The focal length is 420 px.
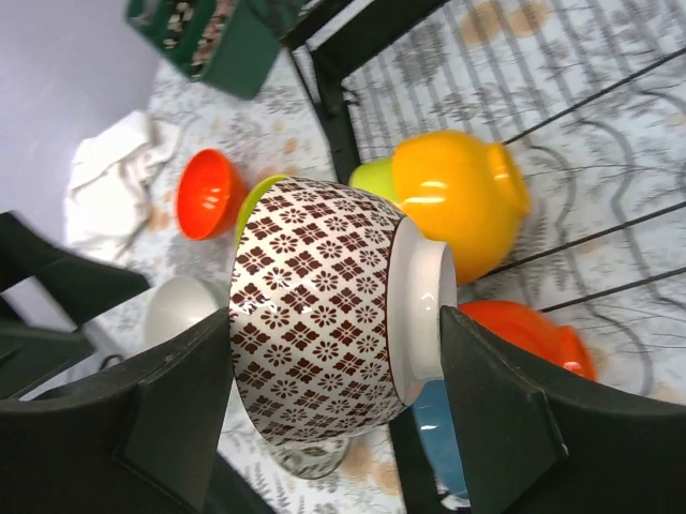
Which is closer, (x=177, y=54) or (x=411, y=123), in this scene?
(x=411, y=123)

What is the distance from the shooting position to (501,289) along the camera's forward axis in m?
0.329

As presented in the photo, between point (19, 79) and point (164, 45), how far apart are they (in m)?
0.254

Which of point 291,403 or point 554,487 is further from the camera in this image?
point 291,403

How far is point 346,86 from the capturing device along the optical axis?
17.77 inches

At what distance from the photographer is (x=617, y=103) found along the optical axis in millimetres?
292

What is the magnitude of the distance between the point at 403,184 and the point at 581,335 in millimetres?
166

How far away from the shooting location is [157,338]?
470 millimetres

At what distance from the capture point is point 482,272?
0.895 ft

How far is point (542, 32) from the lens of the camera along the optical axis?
12.98 inches

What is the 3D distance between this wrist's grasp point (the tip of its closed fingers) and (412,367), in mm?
33

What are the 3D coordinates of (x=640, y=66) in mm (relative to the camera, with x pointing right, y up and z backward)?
(204, 134, -286)

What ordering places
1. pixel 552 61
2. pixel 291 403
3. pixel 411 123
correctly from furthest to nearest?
pixel 411 123, pixel 552 61, pixel 291 403

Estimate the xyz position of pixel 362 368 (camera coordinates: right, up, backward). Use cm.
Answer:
(0.6, -3.5, -13.9)

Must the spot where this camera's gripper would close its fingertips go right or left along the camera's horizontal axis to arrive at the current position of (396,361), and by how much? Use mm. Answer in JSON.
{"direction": "right", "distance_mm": 19}

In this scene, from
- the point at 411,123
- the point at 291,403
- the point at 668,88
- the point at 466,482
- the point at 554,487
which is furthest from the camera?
the point at 411,123

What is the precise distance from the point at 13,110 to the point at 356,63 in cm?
57.2

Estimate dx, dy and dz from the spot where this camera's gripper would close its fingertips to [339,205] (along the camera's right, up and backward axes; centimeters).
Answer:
(0.0, 3.9, -0.1)

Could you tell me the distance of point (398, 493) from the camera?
0.364 meters

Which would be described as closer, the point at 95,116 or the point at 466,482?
the point at 466,482

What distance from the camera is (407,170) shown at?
25.9 centimetres

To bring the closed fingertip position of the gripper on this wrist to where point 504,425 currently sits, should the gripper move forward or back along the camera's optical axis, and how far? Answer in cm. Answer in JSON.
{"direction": "back", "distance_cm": 6.1}

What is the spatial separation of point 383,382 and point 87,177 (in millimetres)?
738

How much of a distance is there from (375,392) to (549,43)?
1.046ft

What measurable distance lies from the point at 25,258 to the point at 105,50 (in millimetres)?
560

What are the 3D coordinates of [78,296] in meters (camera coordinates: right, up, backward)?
(-0.205, -0.027, -0.322)

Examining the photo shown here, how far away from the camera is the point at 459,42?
0.374m
